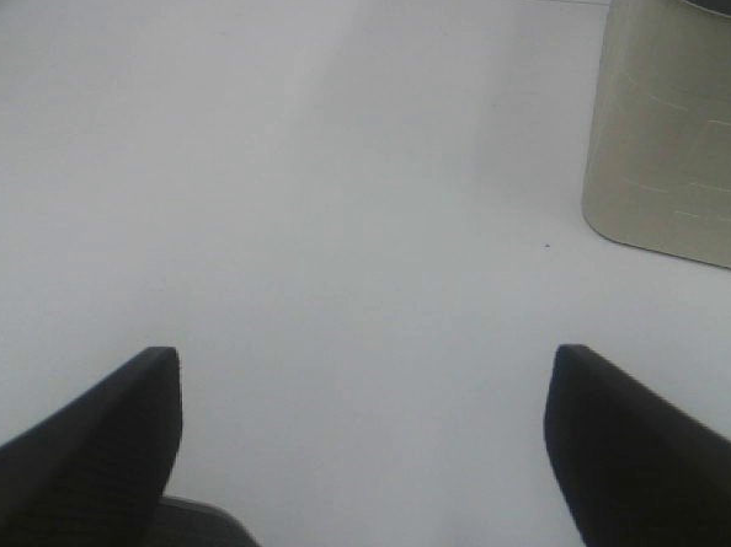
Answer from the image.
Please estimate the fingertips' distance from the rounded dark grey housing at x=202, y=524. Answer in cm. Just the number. 25.7
